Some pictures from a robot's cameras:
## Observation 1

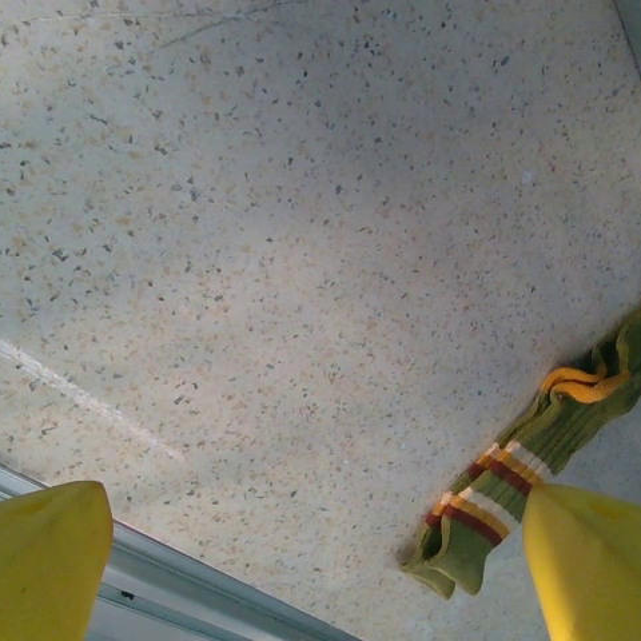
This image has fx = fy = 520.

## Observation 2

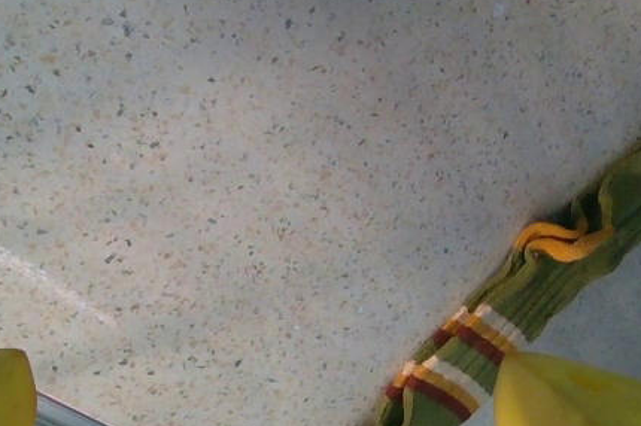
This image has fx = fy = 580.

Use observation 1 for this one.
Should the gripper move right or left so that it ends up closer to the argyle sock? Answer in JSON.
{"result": "right"}
